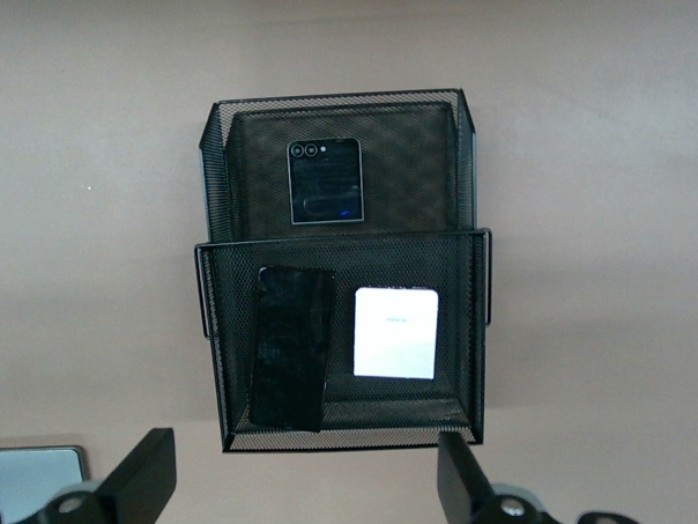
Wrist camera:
In the gripper's frame, the small black phone @ <326, 179> sits relative to its pointing line, up or down, at 12 centimeters up.
With the gripper as reference, the slim black phone @ <295, 295> sits to the left.
Counting only the direction the gripper points, the slim black phone @ <295, 295> is ahead of the jaw tips by 25 centimeters.
The small black phone @ <326, 179> appears at a camera distance of 44 centimeters.
